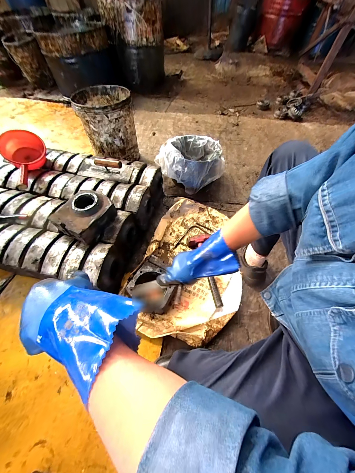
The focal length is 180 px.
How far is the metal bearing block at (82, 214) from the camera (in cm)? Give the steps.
Edge pixels: (67, 234), (105, 196)
Actual size ~ 21.0 cm
Apparent size = sqrt((105 - 67)**2 + (234 - 196)**2) = 54 px
Depth = focal length * actual size / apparent size = 180 * 21.0 / 54 = 70.0 cm
